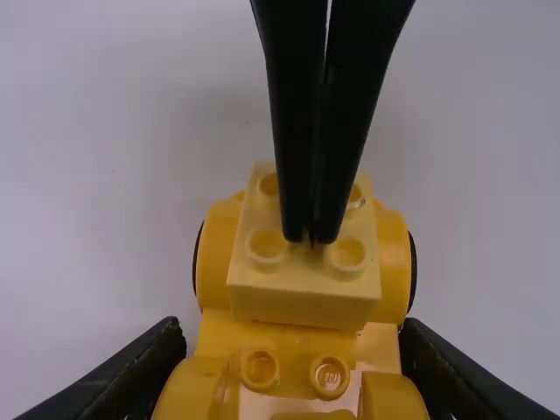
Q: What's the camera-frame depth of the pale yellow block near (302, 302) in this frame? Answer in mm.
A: 75
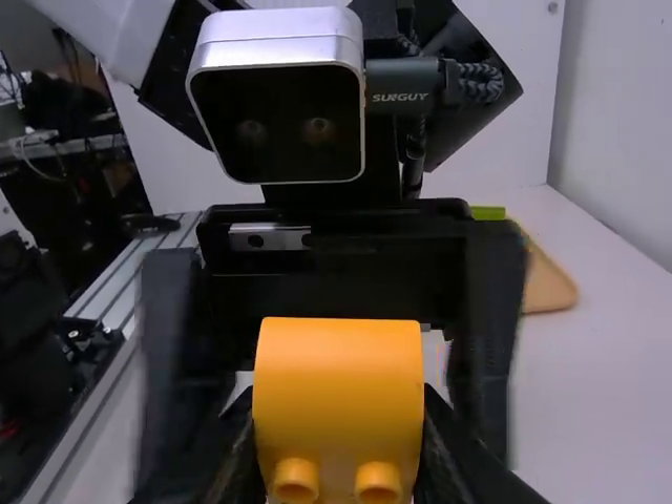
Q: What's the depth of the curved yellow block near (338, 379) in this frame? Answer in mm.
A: 75
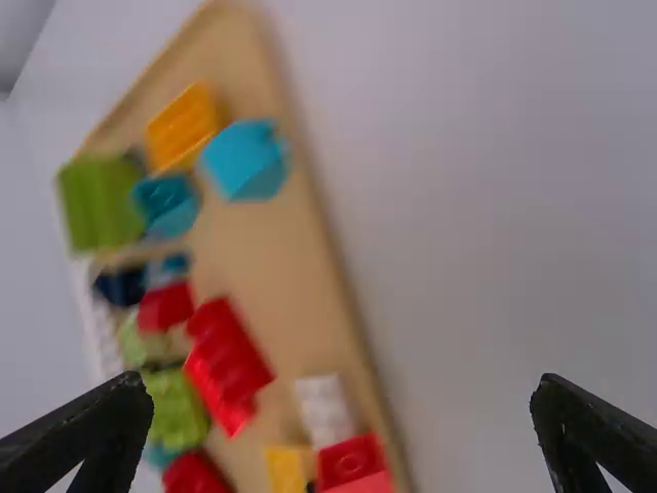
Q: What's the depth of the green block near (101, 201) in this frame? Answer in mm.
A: 254
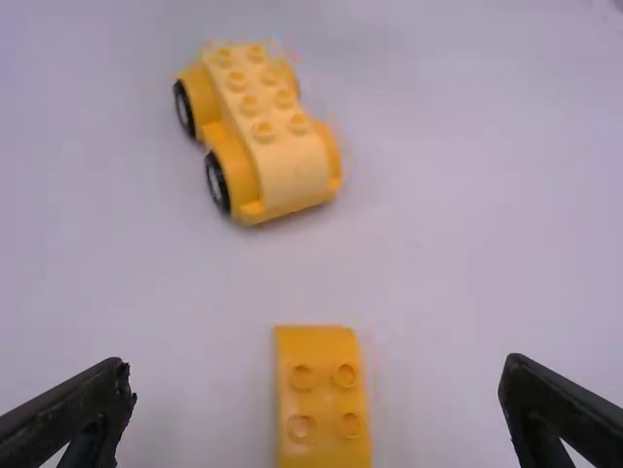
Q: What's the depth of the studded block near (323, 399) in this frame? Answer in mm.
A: 132
